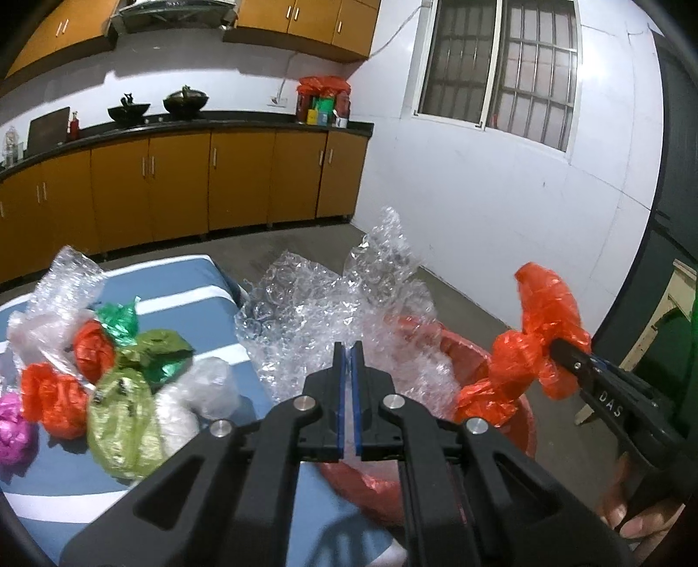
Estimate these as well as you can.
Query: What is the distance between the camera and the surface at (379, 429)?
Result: around 7cm
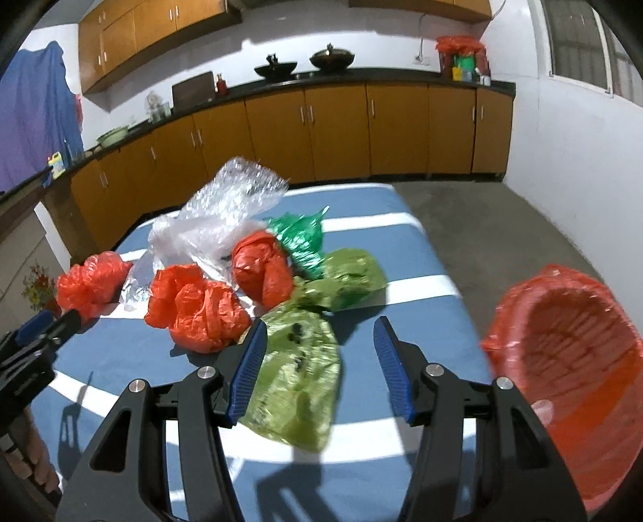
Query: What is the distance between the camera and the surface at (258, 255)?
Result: around 22cm
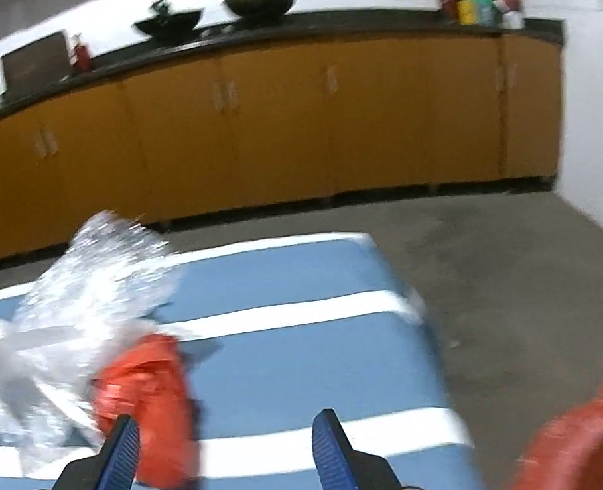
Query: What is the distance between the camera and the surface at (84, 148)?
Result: around 148cm
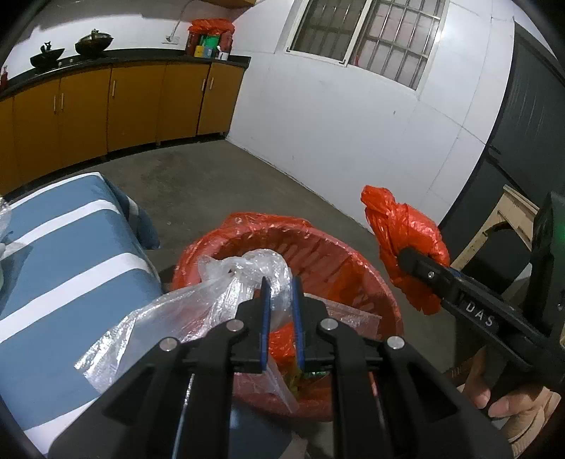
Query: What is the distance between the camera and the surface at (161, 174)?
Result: around 124cm
